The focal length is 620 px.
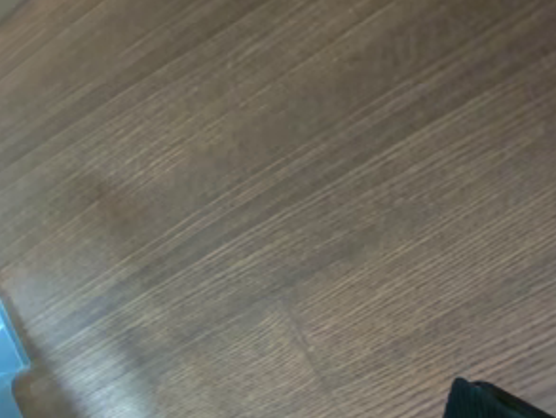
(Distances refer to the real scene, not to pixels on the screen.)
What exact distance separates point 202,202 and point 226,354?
0.092 m

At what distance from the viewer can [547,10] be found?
1.175ft

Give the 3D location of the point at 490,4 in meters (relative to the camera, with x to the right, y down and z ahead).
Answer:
(0.116, -0.114, 0.365)

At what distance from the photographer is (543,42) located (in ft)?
1.168

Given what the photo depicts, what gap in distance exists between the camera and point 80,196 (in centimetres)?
40.1

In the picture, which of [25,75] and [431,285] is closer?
[431,285]

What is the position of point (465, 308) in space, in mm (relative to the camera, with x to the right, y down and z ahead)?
(95, 51, 345)

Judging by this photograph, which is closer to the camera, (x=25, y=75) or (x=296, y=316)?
(x=296, y=316)

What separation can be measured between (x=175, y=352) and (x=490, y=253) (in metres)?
0.184

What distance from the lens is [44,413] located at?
38.4cm

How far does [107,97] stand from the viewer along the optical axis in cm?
40.8

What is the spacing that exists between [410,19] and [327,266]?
15.1 centimetres

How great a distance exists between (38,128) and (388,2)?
0.245 metres

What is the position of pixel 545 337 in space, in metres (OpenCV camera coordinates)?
(0.129, 0.063, 0.336)

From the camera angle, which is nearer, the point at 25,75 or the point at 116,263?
the point at 116,263

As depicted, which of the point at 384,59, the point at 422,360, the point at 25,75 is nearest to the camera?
the point at 422,360

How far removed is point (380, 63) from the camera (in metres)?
0.372

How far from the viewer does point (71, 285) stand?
0.393 metres

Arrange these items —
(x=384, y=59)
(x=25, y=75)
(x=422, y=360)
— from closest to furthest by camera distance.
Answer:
(x=422, y=360) → (x=384, y=59) → (x=25, y=75)

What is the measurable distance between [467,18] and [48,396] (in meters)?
0.342

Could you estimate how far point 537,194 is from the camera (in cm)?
34.6

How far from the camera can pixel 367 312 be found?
0.354 metres

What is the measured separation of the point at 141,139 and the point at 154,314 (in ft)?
0.373
